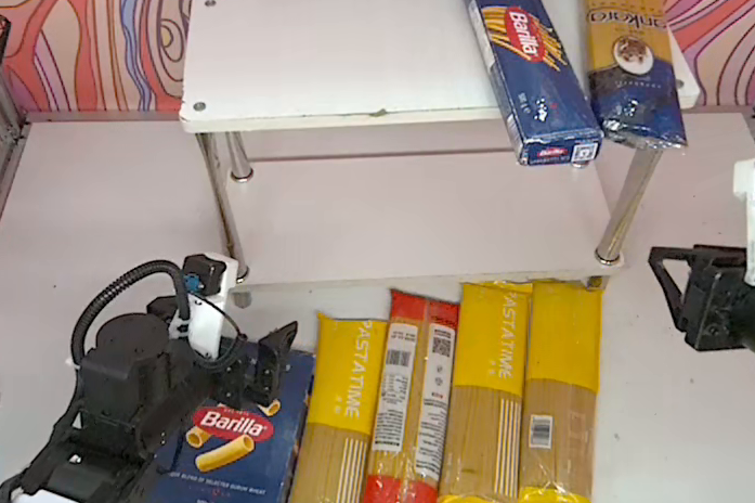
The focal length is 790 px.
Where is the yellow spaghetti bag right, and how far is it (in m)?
(564, 351), 0.971 m
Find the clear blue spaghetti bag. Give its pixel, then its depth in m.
(634, 84), 0.737 m
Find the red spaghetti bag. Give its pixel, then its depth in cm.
(402, 481), 83.9 cm
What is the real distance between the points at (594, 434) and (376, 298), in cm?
30.7
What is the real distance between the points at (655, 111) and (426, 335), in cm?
39.4
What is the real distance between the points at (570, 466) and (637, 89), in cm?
41.1
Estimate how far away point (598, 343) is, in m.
0.979
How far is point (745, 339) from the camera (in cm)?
56.2
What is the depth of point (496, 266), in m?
0.986
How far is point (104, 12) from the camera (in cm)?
113.2
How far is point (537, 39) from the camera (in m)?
0.758
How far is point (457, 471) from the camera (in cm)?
86.6
